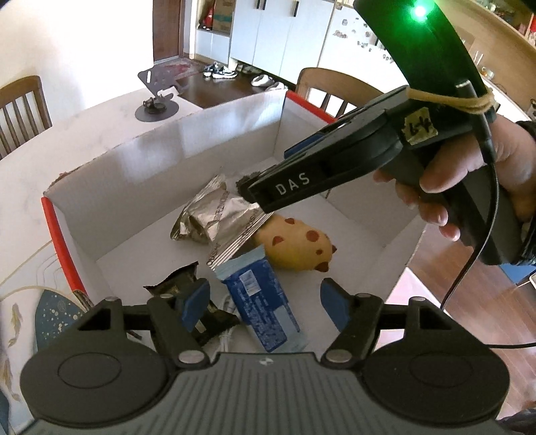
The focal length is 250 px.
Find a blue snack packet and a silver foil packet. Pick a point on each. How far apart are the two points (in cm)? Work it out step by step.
Blue snack packet: pixel (258, 294), depth ≈ 20.1 cm
Silver foil packet: pixel (214, 217), depth ≈ 22.1 cm
Gap in the image plane ≈ 7.5 cm
Depth gap = 22.1 - 20.1 = 2.0 cm
Distance = sqrt(gap in the image plane^2 + depth gap^2) = sqrt(7.5^2 + 2.0^2) = 7.8 cm
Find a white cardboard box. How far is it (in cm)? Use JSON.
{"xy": [208, 140], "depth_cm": 24.6}
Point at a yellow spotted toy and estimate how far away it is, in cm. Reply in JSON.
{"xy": [297, 244], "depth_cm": 21.7}
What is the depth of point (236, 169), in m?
0.317
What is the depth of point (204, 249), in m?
0.254
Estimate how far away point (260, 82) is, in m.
2.101
